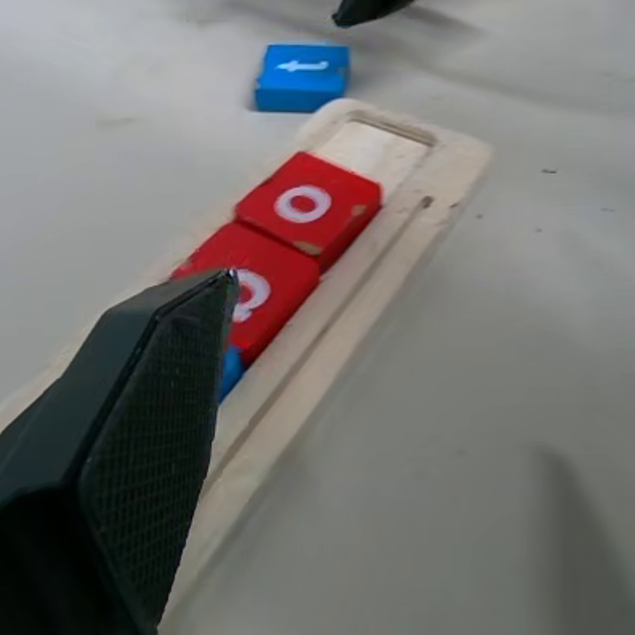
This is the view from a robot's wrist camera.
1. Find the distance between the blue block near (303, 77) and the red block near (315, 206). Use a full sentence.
Taking depth into account, the blue block near (303, 77) and the red block near (315, 206) are 6.6cm apart.
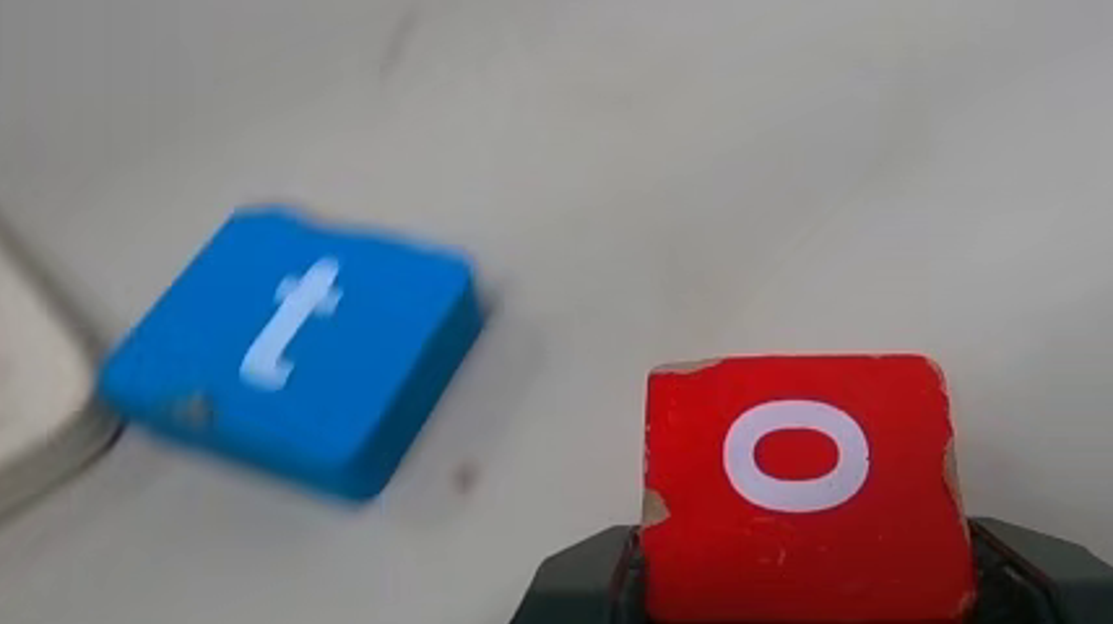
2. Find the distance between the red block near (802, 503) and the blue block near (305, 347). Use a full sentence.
Taking depth into account, the red block near (802, 503) and the blue block near (305, 347) are 5.8cm apart.
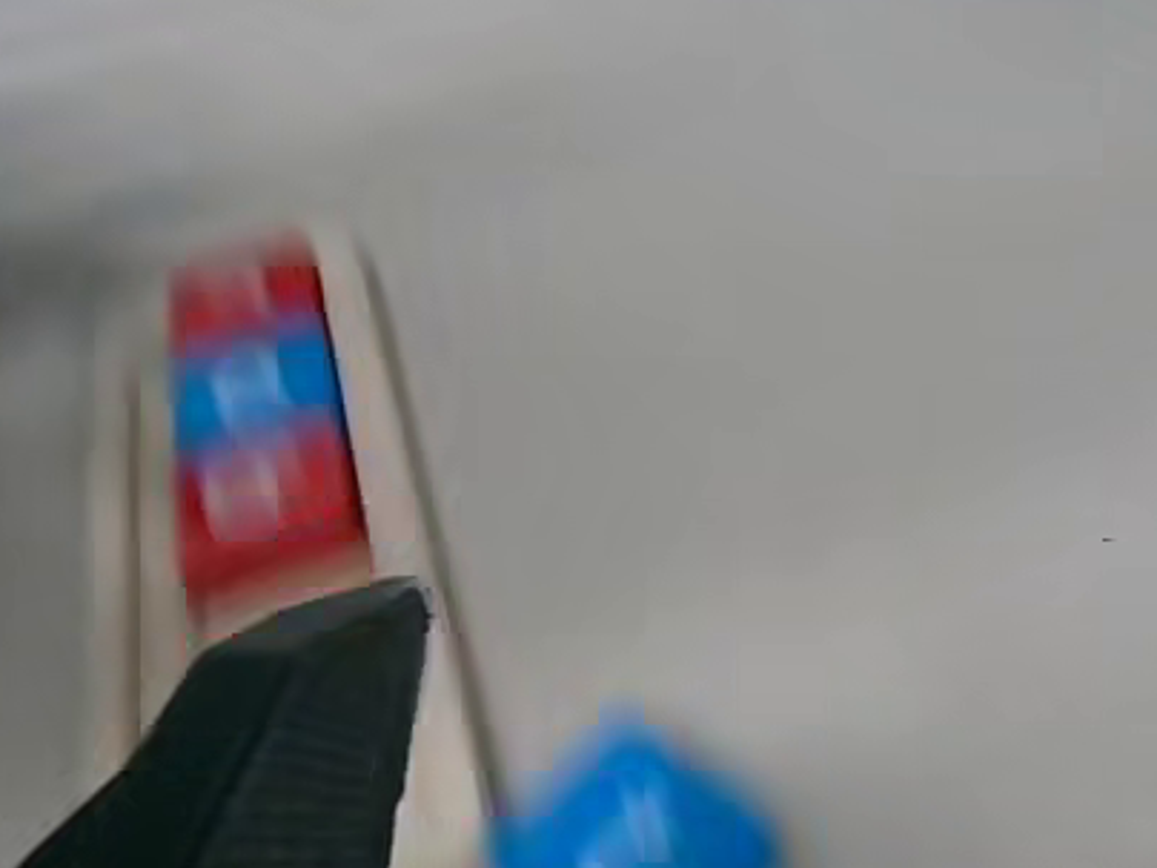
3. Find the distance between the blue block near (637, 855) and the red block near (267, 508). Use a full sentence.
Taking depth into account, the blue block near (637, 855) and the red block near (267, 508) are 9.3cm apart.
